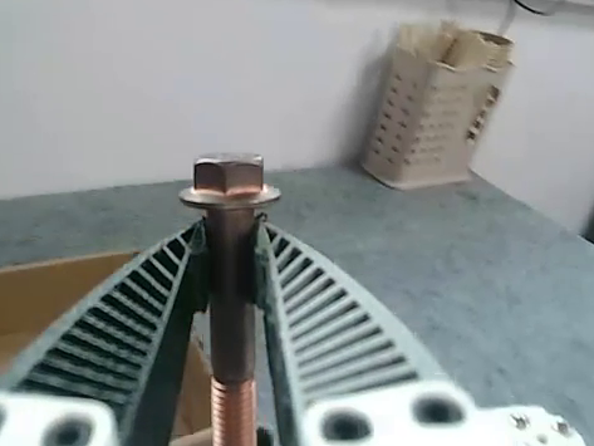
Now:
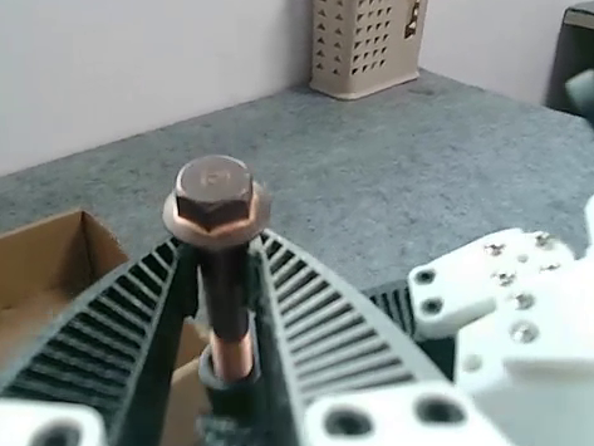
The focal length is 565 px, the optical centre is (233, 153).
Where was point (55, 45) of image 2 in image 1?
[143, 87]
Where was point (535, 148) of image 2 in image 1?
[569, 282]
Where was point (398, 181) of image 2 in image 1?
[430, 284]
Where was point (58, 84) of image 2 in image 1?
[136, 121]
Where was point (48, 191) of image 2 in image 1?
[105, 217]
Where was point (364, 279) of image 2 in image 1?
hidden
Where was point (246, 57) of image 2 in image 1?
[309, 128]
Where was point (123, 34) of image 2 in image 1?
[204, 88]
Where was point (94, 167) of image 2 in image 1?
[150, 202]
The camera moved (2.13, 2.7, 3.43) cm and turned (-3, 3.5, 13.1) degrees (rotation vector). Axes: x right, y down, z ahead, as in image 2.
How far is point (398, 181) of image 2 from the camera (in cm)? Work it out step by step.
In image 1: (430, 284)
Lens distortion: small
With the camera's turn undone = (430, 284) rotated by (3, -3.5, -13.1) degrees = (411, 208)
Parallax in y = 208 − 181 = 27 px
Pixels from centre = 208 − 153 = 55 px
Depth = (focal length × move down − pixels from centre × move ahead) ÷ parallax = (565 × 2.7 − 55 × 3.43) ÷ 27 = (1525.5 − 188.65) ÷ 27 = 1336.85 ÷ 27 = 49.5 cm
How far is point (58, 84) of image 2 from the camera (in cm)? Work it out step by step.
In image 1: (136, 121)
Lens distortion: small
With the camera's turn undone = (136, 121) rotated by (3, -3.5, -13.1) degrees = (92, 118)
Parallax in x = 92 − 58 = 34 px
Pixels from centre = 92 − 233 = -141 px
Depth = (focal length × move right − pixels from centre × move ahead) ÷ parallax = (565 × 2.13 − (-141) × 3.43) ÷ 34 = (1203.45 − (-483.63)) ÷ 34 = 1687.08 ÷ 34 = 49.6 cm
